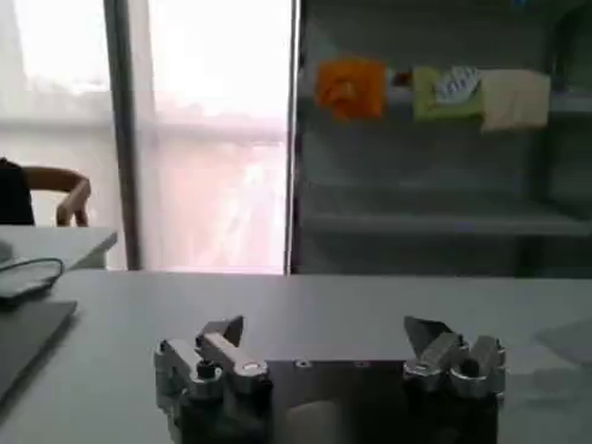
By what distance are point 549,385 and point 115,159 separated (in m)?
1.719

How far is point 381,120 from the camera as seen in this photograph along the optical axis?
1.428 meters

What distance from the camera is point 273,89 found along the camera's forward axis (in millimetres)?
1581

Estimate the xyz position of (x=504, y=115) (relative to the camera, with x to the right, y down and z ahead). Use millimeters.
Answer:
(565, -289, 1066)

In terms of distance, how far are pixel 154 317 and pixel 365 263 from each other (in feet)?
3.789

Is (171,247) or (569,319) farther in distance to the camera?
(171,247)

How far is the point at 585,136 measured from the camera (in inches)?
51.19

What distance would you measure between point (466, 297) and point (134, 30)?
5.153 feet

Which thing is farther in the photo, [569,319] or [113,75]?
[113,75]

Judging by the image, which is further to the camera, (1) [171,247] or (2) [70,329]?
(1) [171,247]

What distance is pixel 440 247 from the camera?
5.023ft

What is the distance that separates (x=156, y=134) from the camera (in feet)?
5.426

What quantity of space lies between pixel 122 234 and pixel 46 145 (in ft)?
1.577

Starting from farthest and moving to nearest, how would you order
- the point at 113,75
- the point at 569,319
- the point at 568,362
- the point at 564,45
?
the point at 113,75 > the point at 564,45 > the point at 569,319 > the point at 568,362

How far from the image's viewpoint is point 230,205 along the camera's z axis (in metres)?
1.719

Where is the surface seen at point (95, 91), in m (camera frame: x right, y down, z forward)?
(-0.815, -0.532, 1.627)

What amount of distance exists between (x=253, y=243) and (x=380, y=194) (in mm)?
630

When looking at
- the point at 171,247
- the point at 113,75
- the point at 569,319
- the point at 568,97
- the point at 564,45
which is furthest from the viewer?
the point at 171,247

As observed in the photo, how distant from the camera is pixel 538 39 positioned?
1.394m

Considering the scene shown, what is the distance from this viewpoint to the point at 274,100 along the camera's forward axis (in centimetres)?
159.2

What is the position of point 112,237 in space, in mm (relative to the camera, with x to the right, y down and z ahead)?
(-349, 29, 759)

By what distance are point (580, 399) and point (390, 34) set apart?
4.294 feet

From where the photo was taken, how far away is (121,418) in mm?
323
